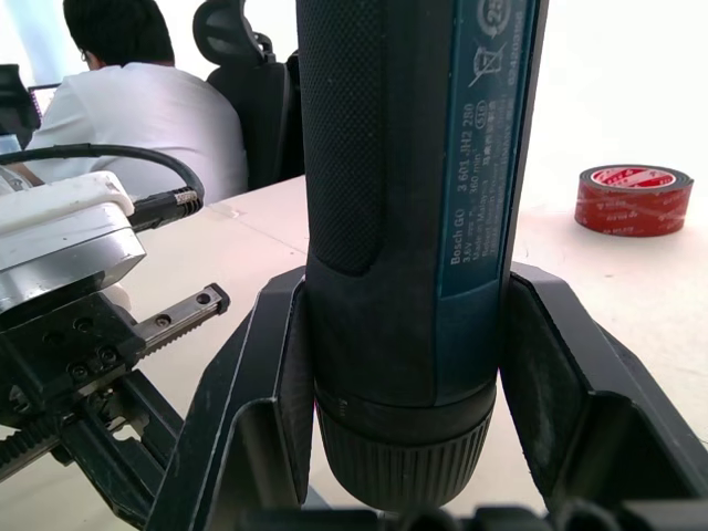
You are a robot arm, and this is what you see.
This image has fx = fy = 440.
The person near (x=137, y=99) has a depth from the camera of 0.845 m.
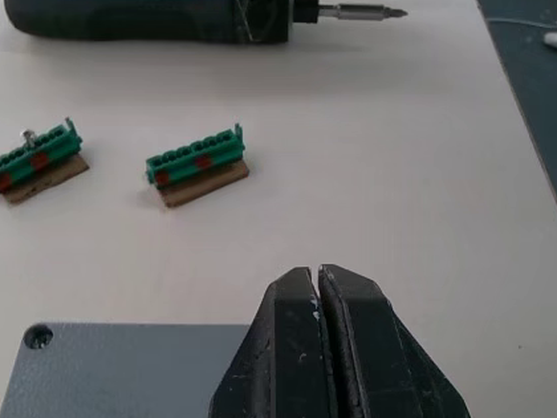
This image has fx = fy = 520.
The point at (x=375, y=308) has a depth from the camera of 0.073 m.
